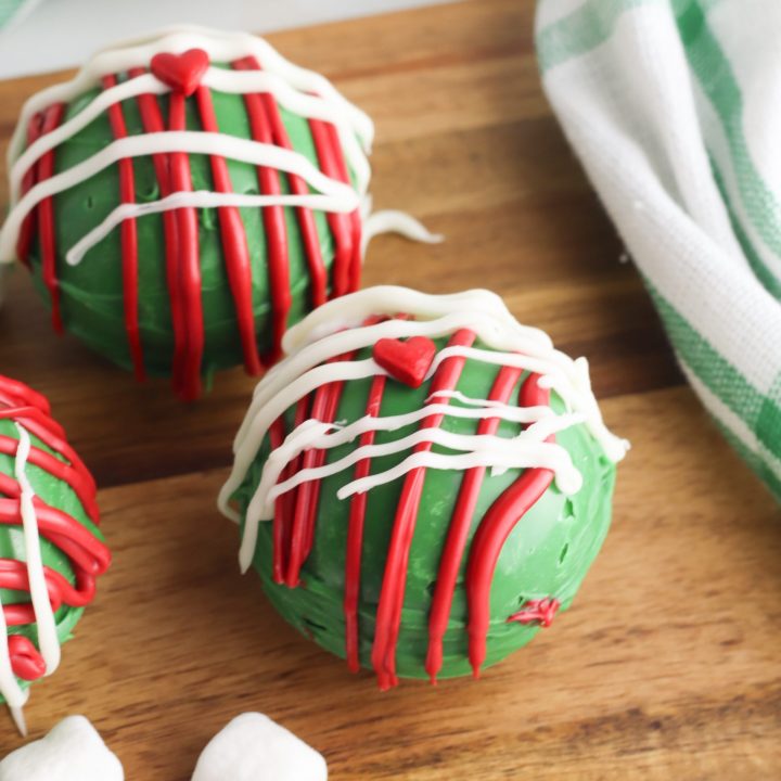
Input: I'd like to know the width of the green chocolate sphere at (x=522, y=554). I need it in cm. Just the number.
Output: 5.6
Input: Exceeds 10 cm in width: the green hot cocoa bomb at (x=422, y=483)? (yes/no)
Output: No
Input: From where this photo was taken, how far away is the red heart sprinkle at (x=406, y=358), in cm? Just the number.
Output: 27.8
